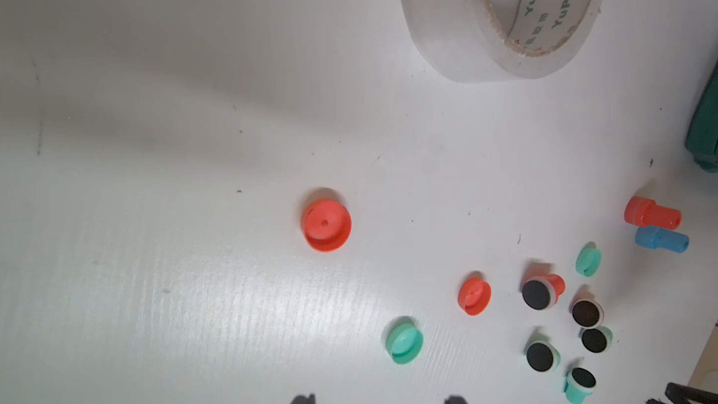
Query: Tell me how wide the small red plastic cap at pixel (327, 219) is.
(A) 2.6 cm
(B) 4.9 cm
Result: A
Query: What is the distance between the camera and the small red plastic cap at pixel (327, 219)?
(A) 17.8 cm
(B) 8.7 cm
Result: A
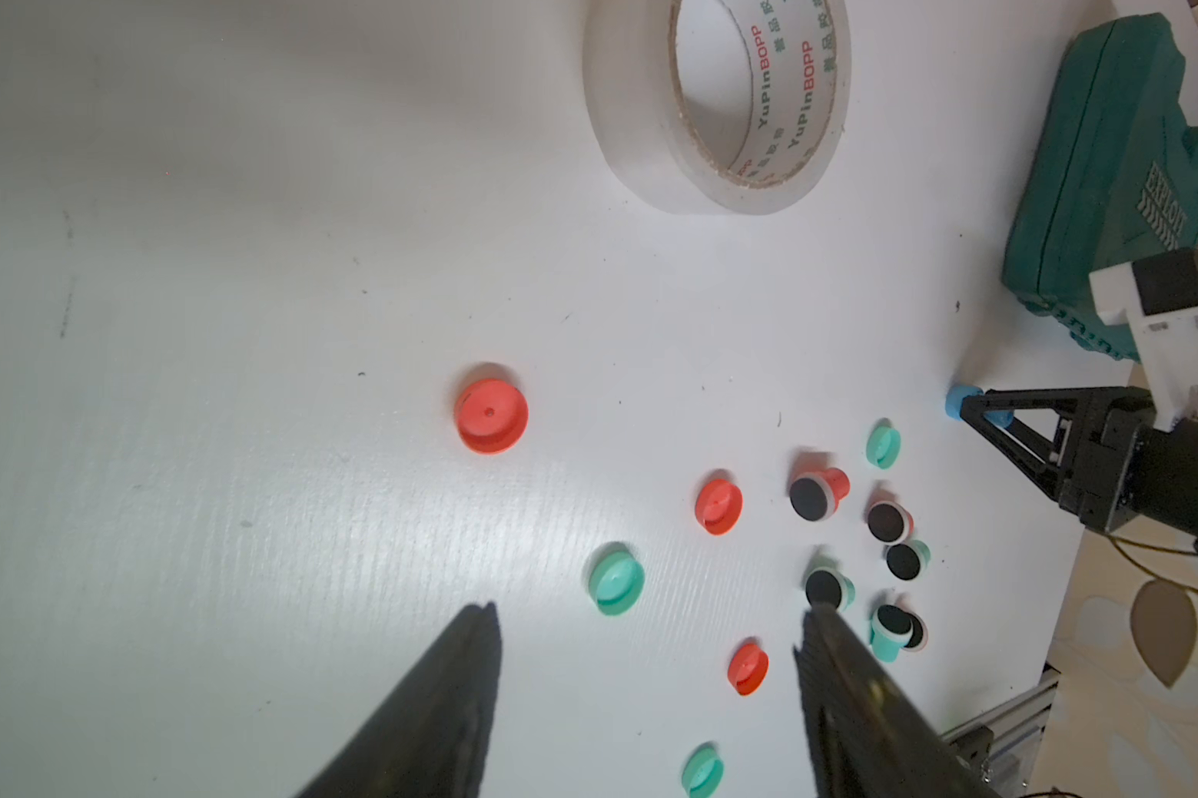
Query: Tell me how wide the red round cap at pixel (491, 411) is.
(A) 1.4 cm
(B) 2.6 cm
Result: B
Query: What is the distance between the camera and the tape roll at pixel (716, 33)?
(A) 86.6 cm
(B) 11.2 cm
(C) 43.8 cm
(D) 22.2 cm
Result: D
